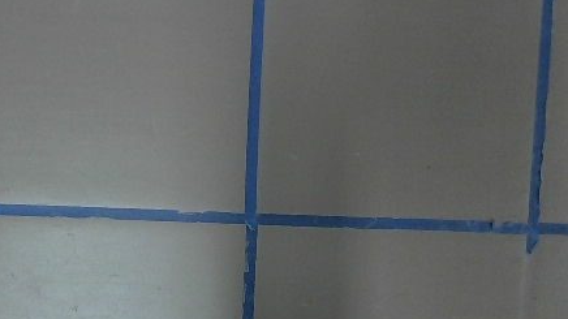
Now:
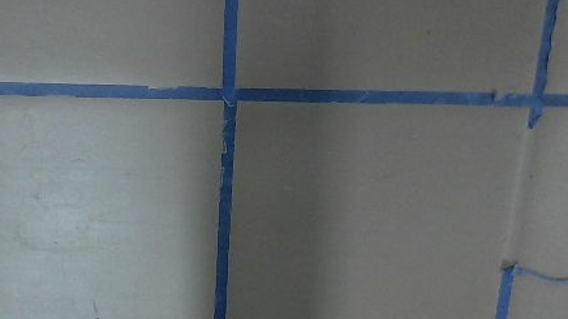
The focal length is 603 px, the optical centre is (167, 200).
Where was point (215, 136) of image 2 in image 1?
[238, 256]
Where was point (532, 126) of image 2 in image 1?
[530, 252]
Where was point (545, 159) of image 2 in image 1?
[545, 282]
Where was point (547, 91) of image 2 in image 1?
[541, 220]
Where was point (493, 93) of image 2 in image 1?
[491, 221]
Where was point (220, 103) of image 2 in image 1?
[243, 226]
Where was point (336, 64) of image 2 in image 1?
[346, 194]
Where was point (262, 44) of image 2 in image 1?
[280, 176]
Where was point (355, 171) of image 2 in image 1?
[367, 290]
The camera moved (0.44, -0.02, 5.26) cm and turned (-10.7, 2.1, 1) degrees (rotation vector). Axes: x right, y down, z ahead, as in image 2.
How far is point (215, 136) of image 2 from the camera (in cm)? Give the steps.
Same point in image 1: (238, 256)
Lens distortion: small
Corrected for the turn = (238, 256) rotated by (10.7, -2.1, -1) degrees = (216, 142)
Parallax in y = 142 - 136 = 6 px, too small to triangulate
Depth ~ 47.8 cm
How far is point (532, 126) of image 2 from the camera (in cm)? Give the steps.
Same point in image 1: (530, 252)
Lens distortion: small
Corrected for the turn = (530, 252) rotated by (10.7, -2.1, -1) degrees = (501, 133)
Parallax in x = 501 - 532 = -31 px
Pixels from centre = 501 - 167 = 334 px
Depth = (focal length * move right - pixels from centre * move ahead) / parallax = (603 * 0.44 - 334 * 5.26) / (-31) = (265.32 - 1756.84) / (-31) = -1491.52 / (-31) = 48.1 cm
